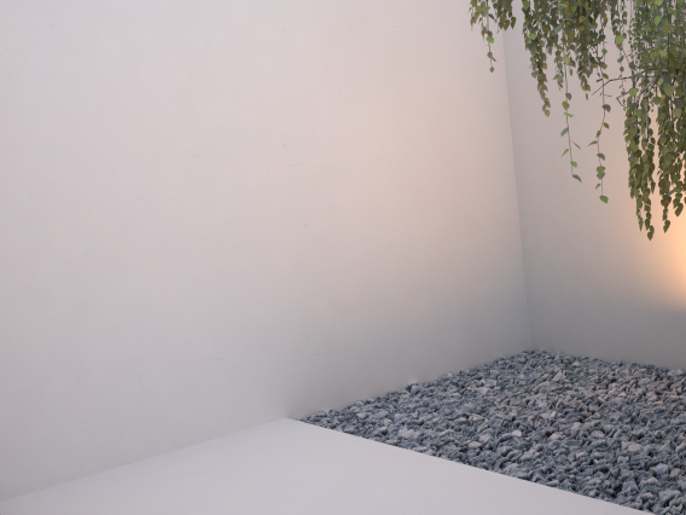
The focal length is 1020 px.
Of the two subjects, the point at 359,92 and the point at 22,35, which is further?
the point at 359,92

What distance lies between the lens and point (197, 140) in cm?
459

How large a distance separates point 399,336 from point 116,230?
1435 mm

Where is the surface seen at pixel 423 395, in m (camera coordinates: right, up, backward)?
(0.40, -0.67, -4.99)

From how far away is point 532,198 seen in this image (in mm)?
5389

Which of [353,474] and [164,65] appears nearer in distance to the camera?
[353,474]

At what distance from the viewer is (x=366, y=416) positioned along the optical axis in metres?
4.73

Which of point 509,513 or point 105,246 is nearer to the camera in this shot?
point 509,513

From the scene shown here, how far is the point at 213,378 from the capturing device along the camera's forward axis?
4.65 metres

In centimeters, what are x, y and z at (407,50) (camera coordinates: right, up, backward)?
(30, 102, -511)

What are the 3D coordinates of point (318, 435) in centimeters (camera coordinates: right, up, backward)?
(-7, -75, -443)

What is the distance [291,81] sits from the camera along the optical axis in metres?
4.80

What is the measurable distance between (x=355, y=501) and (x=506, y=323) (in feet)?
7.12

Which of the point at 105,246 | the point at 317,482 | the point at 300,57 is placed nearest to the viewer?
the point at 317,482

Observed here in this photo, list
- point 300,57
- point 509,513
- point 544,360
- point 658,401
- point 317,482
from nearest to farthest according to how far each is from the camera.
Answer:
point 509,513 < point 317,482 < point 658,401 < point 300,57 < point 544,360

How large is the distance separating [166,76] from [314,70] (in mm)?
677

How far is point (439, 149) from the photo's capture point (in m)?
5.22

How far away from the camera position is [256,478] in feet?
13.1

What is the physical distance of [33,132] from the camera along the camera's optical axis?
427 centimetres

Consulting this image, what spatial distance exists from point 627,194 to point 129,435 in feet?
7.91

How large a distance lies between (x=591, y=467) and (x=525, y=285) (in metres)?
2.11

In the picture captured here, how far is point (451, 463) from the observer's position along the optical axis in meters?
3.74

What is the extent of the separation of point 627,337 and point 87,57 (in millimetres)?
2706
